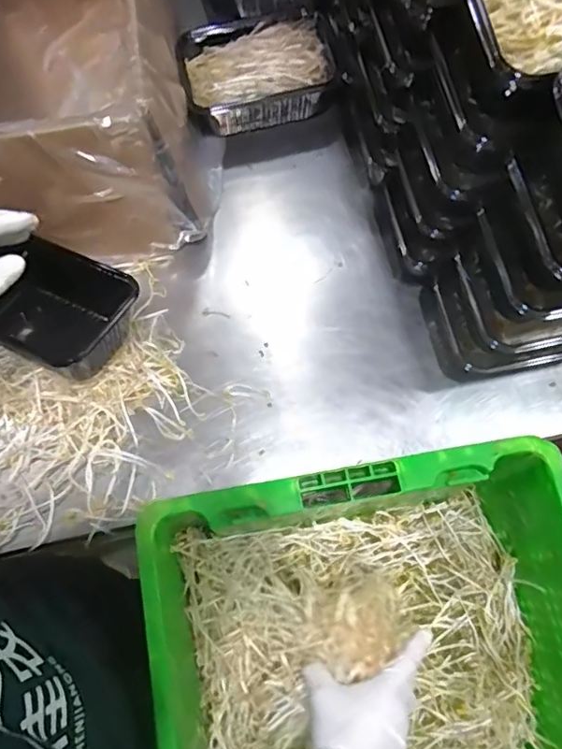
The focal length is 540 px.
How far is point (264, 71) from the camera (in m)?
0.643
